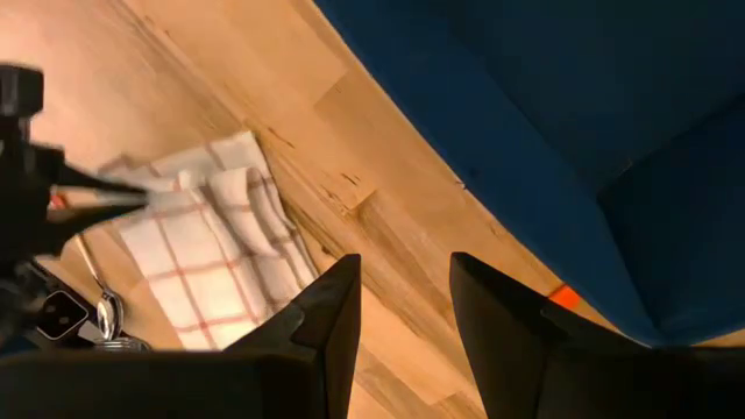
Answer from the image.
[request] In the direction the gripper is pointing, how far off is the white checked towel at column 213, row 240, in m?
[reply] 0.215 m
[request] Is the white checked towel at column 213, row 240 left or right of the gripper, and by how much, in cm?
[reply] 15.4 cm to the left
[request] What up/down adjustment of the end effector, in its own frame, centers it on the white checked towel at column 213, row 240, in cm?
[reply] 9.1 cm down
